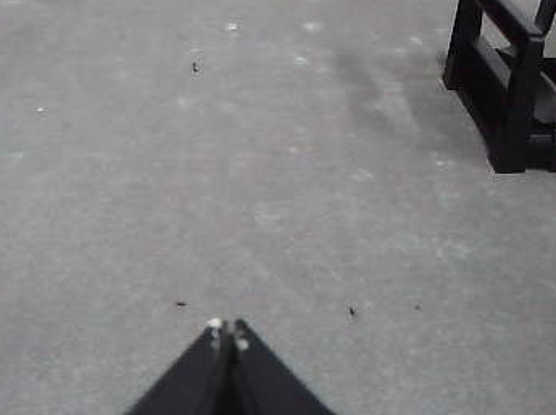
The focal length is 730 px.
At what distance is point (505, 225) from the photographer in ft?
1.225

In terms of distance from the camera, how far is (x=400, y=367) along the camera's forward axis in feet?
0.957

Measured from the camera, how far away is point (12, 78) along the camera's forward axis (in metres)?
0.480

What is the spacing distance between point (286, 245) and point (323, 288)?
1.36 inches

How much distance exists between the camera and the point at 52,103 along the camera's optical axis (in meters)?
0.452

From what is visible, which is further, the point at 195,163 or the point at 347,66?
the point at 347,66

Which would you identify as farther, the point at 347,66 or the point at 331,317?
the point at 347,66

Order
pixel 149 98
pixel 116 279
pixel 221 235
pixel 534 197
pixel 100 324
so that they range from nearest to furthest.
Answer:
pixel 100 324, pixel 116 279, pixel 221 235, pixel 534 197, pixel 149 98

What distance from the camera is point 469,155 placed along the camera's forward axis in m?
0.430

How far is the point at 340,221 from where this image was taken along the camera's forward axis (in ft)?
1.213

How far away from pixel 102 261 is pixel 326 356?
112 millimetres

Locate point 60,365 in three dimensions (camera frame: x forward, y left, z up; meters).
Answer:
(0.279, 0.084, -0.061)

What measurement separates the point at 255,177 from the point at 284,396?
301 millimetres

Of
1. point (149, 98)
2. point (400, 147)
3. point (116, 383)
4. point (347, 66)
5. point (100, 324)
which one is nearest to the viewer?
point (116, 383)

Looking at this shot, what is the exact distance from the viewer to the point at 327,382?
28.3 centimetres

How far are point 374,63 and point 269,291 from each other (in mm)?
263

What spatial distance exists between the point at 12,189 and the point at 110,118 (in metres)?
0.090

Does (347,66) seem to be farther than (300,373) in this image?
Yes

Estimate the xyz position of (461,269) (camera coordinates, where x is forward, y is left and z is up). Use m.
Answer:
(0.344, -0.084, -0.028)

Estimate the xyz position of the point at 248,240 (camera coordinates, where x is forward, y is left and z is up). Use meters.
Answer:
(0.351, 0.014, -0.016)

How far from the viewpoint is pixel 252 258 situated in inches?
13.43

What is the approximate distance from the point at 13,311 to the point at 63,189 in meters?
0.092

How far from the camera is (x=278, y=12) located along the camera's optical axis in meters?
0.606
